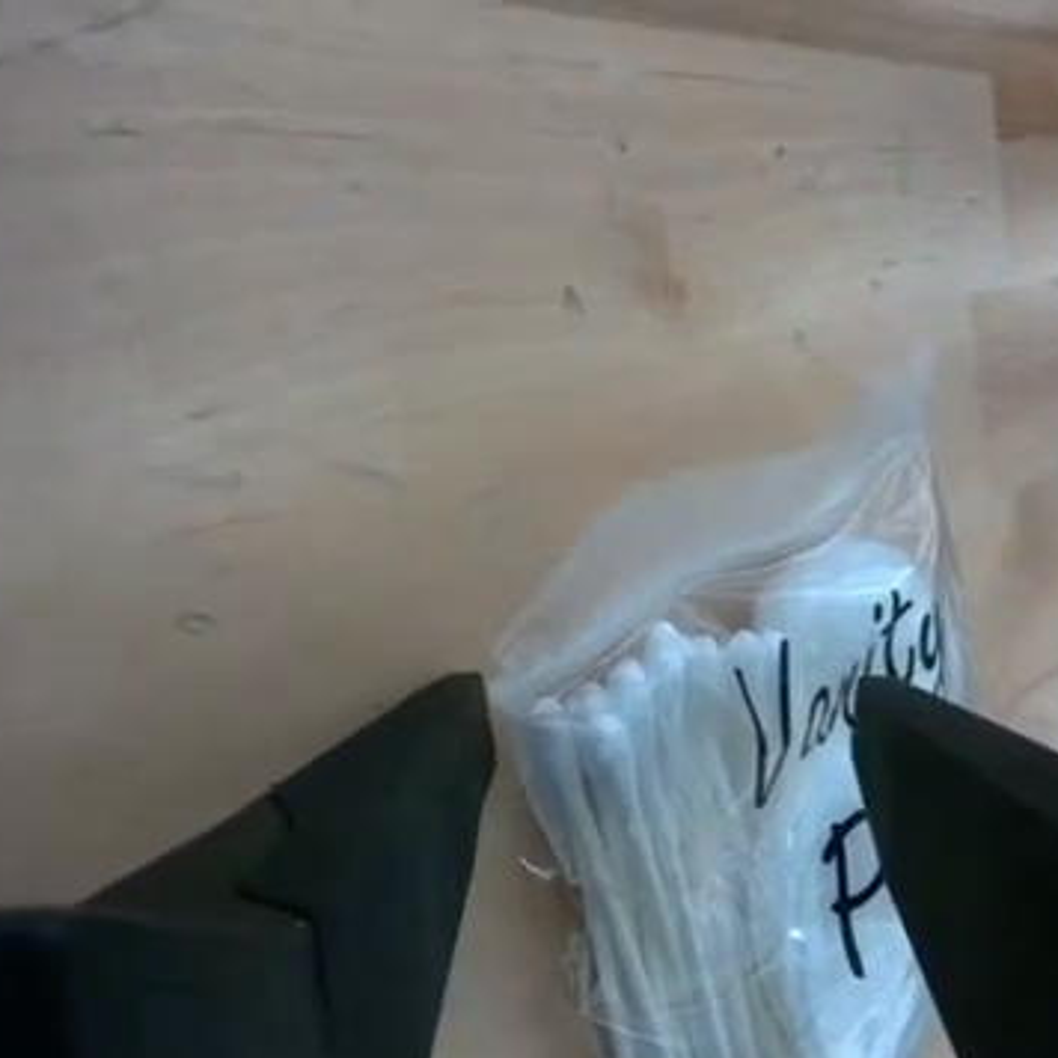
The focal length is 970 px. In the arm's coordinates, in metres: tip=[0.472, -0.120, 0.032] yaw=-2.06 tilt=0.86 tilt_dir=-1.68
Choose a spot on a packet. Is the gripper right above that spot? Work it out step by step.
Packet: at (738, 803)
Where the gripper would land: (635, 704)
Error right in the image ≈ 0.018 m
Error up in the image ≈ -0.017 m
Image right, in the arm's axes = (cos(yaw), sin(yaw)) = (cos(-2.06), sin(-2.06)) = (-0.470, -0.883)
Image up, in the arm's axes = (-sin(yaw), cos(yaw)) = (0.883, -0.470)
Move = error right × image right + error up × image up = 0.018 × (-0.470, -0.883) + (-0.017) × (0.883, -0.470) = (-0.023, -0.008) m
New position = tip + move = (0.472, -0.120) + (-0.023, -0.008) = (0.449, -0.128) m
Distance to move = √((-0.023)² + (-0.008)²) = 0.024 m
Lined up (within 0.02 m)? 0.024 ≥ 0.02, so no
